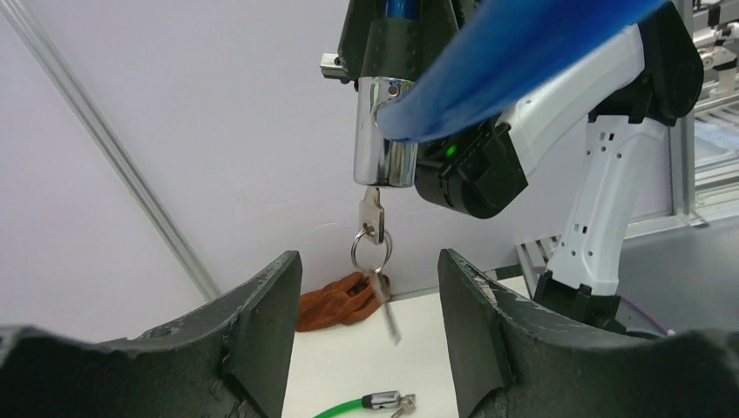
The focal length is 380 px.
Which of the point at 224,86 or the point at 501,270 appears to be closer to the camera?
the point at 224,86

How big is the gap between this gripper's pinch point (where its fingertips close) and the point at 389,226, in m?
0.65

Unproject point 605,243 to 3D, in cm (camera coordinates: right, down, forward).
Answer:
(25.1, 3.6, 40.9)

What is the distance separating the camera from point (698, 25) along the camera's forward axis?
65.5 centimetres

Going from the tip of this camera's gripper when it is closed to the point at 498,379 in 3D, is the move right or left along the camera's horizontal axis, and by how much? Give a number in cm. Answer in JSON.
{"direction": "right", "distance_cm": 2.7}

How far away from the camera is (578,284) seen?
0.42m

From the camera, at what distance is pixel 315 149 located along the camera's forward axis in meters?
0.74

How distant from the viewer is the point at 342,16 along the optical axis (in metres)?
0.62

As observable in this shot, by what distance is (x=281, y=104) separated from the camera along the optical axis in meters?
0.70

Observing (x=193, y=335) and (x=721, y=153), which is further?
(x=721, y=153)

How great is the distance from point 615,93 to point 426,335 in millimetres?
462

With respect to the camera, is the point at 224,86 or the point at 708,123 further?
the point at 708,123

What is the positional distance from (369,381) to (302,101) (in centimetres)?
50.6

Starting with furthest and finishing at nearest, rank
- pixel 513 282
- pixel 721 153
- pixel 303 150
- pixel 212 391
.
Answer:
1. pixel 721 153
2. pixel 303 150
3. pixel 513 282
4. pixel 212 391

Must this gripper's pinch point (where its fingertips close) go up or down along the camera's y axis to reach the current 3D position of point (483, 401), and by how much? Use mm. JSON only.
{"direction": "down", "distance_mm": 26}

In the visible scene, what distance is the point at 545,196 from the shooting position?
0.73 metres

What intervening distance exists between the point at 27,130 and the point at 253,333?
0.82 m

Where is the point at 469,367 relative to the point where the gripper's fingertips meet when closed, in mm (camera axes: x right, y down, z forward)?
(27, 23, -49)

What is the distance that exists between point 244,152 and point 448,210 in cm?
42.9

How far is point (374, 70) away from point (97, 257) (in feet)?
2.60

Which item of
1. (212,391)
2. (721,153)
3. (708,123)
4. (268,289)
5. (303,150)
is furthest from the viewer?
(708,123)

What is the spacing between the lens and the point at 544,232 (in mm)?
764

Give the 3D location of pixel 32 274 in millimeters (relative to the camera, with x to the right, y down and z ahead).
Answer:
(-555, 105, 603)

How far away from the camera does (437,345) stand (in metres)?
0.63

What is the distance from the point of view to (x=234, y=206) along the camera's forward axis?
823 millimetres

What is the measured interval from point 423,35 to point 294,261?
97 millimetres

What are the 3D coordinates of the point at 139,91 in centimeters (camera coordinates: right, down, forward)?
(-45.8, -23.0, 72.5)
